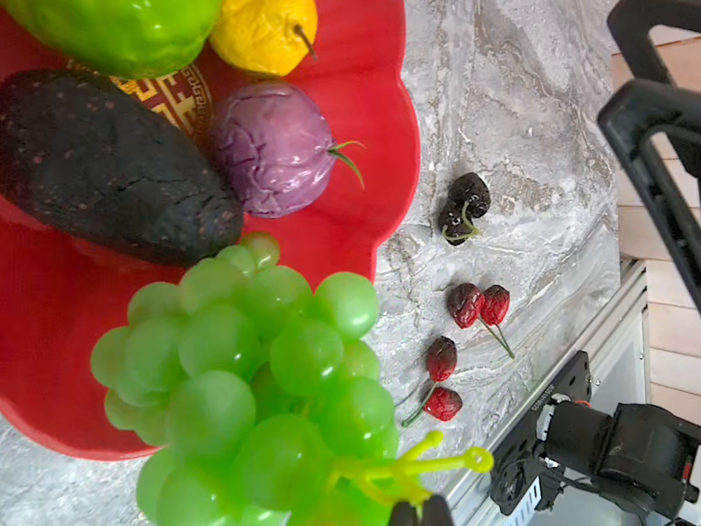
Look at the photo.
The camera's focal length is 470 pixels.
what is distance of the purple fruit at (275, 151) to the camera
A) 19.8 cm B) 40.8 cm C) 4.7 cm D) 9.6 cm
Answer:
A
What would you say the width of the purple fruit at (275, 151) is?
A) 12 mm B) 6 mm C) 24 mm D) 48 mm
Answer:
D
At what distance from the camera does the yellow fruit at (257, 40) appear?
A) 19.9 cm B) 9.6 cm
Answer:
A
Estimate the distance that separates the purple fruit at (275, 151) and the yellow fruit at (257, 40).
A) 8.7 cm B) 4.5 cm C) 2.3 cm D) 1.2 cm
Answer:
B
